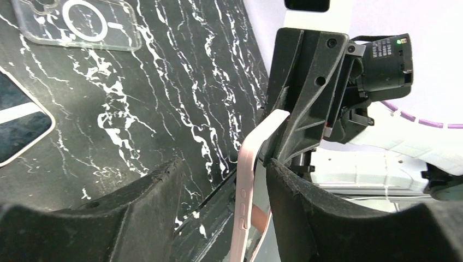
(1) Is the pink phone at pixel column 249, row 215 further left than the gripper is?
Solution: no
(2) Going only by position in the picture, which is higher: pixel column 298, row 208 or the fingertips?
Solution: the fingertips
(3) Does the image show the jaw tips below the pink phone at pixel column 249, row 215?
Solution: no
